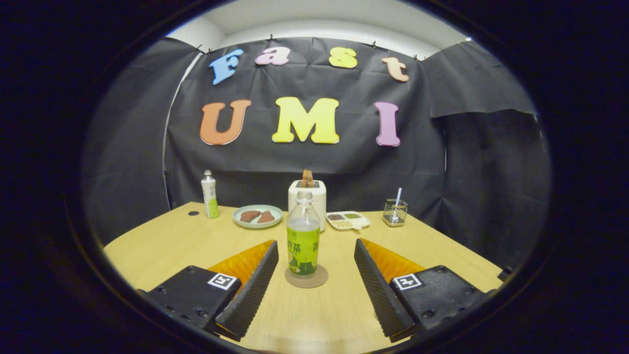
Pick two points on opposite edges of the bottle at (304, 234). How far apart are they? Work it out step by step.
Real span ≈ 5.3 cm
Opposite edges: (287, 234), (319, 234)
Apparent span = 319 - 287 = 32 px
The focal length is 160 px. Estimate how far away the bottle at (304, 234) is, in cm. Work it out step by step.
Depth = focal length × real span / apparent span = 160 × 5.3 / 32 = 26.5 cm
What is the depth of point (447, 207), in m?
0.770
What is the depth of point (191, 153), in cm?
63.0
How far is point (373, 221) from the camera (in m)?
0.606
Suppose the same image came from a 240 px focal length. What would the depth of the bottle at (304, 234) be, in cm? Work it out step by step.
Depth = focal length × real span / apparent span = 240 × 5.3 / 32 = 39.8 cm
